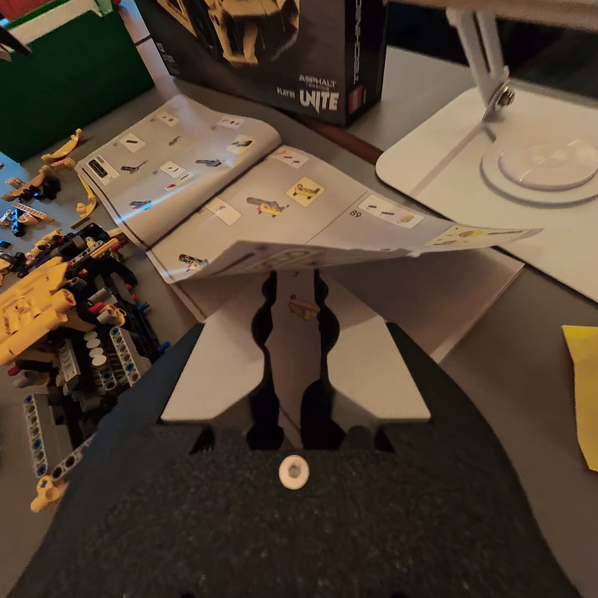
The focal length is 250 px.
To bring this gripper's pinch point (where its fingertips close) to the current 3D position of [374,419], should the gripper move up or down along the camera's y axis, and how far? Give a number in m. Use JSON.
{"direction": "down", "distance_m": 0.045}

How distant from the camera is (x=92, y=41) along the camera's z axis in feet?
1.21

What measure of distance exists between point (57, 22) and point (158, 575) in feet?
2.59

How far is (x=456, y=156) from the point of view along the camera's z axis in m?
0.23

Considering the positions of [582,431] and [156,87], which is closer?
[582,431]

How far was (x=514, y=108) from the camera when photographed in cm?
23.5

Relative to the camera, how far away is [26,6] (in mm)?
621

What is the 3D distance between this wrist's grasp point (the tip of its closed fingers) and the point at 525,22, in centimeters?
198.3

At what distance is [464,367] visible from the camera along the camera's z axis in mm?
155

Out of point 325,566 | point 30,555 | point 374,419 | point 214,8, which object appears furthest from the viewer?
point 214,8

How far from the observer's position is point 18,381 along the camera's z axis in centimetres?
16.3

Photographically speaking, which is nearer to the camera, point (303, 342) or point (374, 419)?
point (374, 419)

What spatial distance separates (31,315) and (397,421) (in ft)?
0.72

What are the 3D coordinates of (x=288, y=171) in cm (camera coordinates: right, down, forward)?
(-1.1, -13.3, 26.2)

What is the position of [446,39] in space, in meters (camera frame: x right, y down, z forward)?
(0.658, -1.160, 1.119)

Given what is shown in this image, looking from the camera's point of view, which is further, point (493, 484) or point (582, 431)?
point (582, 431)

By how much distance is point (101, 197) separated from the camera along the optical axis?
294mm

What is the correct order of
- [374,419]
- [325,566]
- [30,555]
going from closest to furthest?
[325,566] → [374,419] → [30,555]

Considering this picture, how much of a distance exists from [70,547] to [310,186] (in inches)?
10.25

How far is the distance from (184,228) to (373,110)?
250 mm

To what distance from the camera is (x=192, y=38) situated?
0.34 meters

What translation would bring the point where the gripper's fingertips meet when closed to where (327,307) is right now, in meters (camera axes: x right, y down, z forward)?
(0.013, 0.019, -0.049)

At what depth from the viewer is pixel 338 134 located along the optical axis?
11.04 inches

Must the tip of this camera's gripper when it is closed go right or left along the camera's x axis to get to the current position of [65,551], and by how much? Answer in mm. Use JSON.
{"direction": "left", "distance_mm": 39}

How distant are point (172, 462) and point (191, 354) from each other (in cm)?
3.3

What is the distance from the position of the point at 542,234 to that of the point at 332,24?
0.24m

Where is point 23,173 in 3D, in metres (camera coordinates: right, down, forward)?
(-0.437, -0.199, 0.398)
